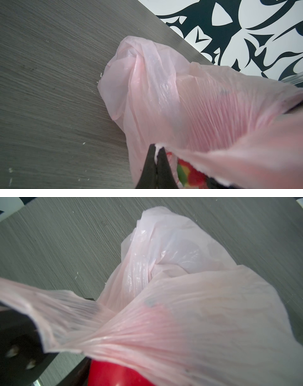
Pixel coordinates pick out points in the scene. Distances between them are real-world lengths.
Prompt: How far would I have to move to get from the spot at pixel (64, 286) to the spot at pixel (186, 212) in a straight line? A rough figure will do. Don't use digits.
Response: thirty-three centimetres

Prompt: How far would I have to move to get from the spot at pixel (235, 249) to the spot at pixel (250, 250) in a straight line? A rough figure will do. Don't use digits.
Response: three centimetres

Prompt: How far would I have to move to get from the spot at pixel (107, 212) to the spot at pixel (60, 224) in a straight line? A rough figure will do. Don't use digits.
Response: twelve centimetres

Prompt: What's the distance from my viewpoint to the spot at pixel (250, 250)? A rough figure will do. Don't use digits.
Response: twenty-five centimetres

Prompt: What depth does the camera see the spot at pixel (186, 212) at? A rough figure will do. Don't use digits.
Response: twenty-six centimetres

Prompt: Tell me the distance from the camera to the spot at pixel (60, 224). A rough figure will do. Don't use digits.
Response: twenty-six centimetres

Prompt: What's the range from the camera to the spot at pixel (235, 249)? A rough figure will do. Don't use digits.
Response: twenty-five centimetres

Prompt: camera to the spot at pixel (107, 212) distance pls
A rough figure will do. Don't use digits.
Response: twenty-six centimetres

